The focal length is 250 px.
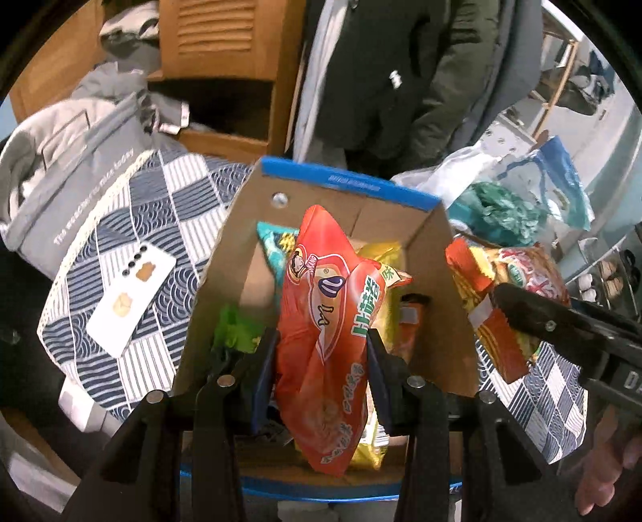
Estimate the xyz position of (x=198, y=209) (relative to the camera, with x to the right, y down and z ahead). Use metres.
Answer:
(-0.181, -0.093, 0.329)

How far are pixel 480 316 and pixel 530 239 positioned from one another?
538 millimetres

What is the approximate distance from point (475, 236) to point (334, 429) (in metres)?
0.55

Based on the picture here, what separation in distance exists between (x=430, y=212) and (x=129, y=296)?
40.0 centimetres

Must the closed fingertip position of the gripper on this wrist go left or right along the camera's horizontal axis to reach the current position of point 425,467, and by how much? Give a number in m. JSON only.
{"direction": "right", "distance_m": 0.026}

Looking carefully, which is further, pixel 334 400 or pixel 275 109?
pixel 275 109

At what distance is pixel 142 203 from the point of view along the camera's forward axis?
1.010ft

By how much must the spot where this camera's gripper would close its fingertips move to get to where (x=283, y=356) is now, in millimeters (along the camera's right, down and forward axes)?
(-17, 6, -20)

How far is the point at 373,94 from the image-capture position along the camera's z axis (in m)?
0.40

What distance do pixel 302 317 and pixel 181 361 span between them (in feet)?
0.29

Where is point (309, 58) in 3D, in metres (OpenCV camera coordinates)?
(-0.022, -0.491, 0.413)

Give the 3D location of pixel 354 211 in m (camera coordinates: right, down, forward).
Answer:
(0.044, -0.074, 0.300)

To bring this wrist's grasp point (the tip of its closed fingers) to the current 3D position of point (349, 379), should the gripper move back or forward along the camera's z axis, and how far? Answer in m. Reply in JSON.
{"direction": "back", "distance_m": 0.027}

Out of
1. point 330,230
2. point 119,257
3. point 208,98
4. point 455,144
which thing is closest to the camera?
point 330,230

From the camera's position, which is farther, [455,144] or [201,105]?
[201,105]

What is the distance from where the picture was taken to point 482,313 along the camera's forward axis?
0.11 m

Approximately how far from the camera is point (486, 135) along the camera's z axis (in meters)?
0.53

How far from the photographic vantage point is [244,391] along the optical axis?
7.3cm

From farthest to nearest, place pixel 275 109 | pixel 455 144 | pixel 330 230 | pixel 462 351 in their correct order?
pixel 275 109 > pixel 455 144 > pixel 462 351 > pixel 330 230

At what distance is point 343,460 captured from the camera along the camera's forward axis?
4.10 inches

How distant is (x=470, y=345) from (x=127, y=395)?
0.36 m

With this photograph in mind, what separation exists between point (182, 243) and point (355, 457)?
32.4cm

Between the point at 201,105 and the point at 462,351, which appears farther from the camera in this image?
the point at 201,105

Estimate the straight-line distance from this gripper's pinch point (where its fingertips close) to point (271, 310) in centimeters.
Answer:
15.6

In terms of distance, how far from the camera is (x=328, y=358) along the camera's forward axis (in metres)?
0.11

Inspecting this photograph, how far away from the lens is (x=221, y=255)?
0.19 m
